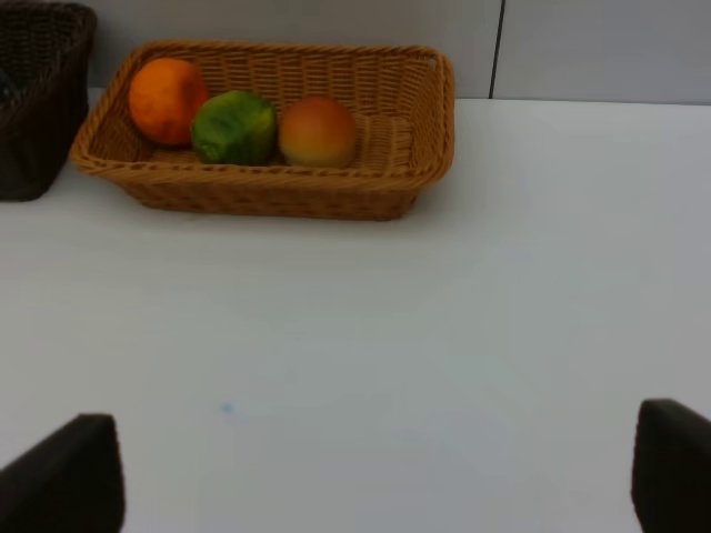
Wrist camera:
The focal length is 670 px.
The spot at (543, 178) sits 57.5 cm from the camera.
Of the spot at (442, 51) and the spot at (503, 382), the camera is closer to the spot at (503, 382).
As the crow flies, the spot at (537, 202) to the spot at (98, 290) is 35.4 cm.
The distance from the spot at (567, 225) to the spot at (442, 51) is 20.9 cm.
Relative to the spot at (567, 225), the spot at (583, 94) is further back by 11.0 cm.
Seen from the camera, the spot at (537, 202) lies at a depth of 55.4 cm.
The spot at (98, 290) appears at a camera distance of 50.6 cm.
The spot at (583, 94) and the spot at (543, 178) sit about 12.6 cm from each other.
